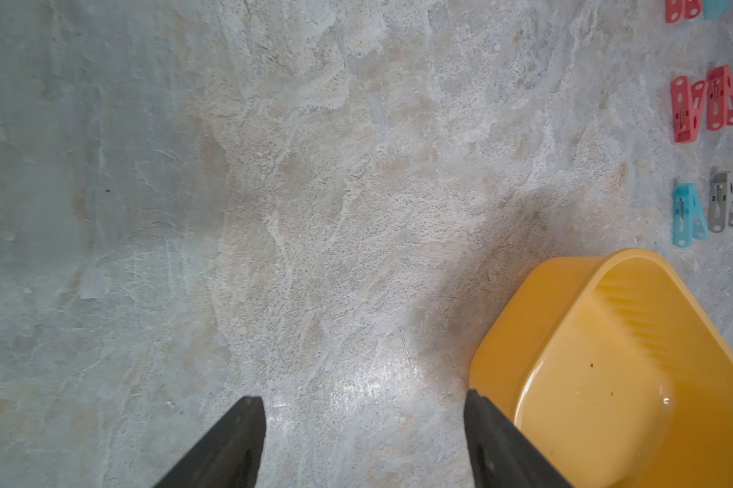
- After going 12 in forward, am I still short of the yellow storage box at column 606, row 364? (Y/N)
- N
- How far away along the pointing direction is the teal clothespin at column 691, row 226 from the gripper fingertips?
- 7.8 in forward.
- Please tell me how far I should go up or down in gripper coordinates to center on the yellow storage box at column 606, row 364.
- The gripper should go 5.1 in down.
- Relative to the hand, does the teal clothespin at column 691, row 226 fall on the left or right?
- Pretty sure it's right.
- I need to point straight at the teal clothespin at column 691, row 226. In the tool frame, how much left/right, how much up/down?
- Move the gripper 12.2 in right and 1.4 in down.
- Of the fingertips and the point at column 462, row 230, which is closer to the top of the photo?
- The point at column 462, row 230 is nearer the top of the photo than the fingertips.
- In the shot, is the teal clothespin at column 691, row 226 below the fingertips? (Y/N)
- N.
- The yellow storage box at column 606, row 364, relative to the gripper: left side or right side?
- Right, I think.
